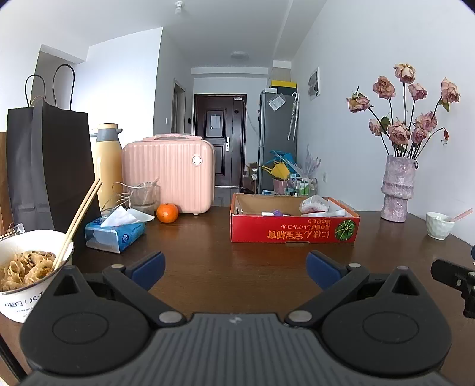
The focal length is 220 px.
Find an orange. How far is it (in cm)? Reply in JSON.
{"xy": [167, 212], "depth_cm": 60.7}
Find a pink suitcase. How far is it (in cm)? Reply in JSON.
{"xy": [182, 160], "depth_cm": 64.7}
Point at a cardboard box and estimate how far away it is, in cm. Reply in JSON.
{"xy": [249, 227], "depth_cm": 50.6}
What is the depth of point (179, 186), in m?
0.667
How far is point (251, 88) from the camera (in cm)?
447.7
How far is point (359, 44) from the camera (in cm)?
111.6
